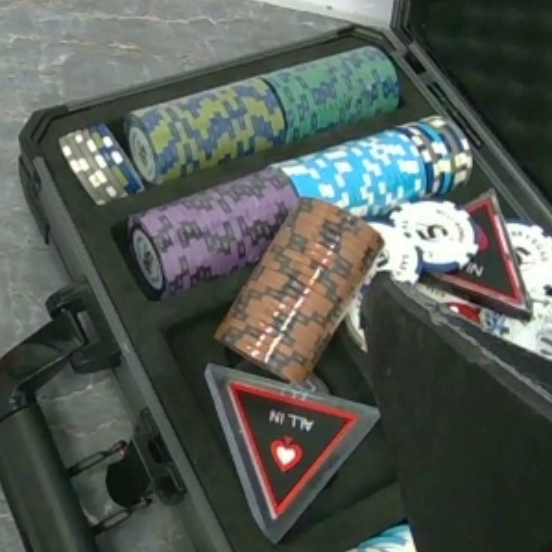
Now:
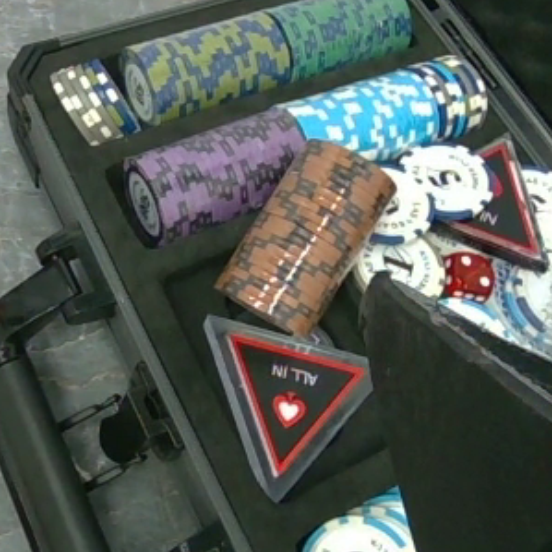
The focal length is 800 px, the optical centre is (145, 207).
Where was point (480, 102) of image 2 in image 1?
[465, 160]
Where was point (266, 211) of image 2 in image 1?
[262, 265]
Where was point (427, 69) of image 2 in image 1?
[414, 129]
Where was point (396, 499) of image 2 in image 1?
[391, 539]
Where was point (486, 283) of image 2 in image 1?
hidden
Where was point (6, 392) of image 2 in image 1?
[17, 438]
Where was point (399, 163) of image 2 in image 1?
[389, 218]
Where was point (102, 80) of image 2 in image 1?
[108, 143]
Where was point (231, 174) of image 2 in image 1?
[229, 230]
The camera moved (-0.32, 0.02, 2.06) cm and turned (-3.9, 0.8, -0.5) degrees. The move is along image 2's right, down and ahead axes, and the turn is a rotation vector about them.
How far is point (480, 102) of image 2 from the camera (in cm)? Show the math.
Same point in image 1: (465, 160)
Lens distortion: small
Corrected for the turn = (465, 160) rotated by (3.9, -0.8, 0.5) degrees = (455, 108)
Parallax in x = 455 − 480 = -25 px
Pixels from centre = 455 − 145 = 310 px
Depth = (focal length × move right − pixels from centre × move ahead) / parallax = (800 × (-0.32) − 310 × 2.06) / (-25) = (-256 − 638.6) / (-25) = -894.6 / (-25) = 35.8 cm
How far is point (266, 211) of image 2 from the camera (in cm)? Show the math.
Same point in image 1: (262, 265)
Lens distortion: small
Corrected for the turn = (262, 265) rotated by (3.9, -0.8, 0.5) degrees = (250, 211)
Parallax in x = 250 − 266 = -16 px
Pixels from centre = 250 − 145 = 105 px
Depth = (focal length × move right − pixels from centre × move ahead) / parallax = (800 × (-0.32) − 105 × 2.06) / (-16) = (-256 − 216.3) / (-16) = -472.3 / (-16) = 29.5 cm
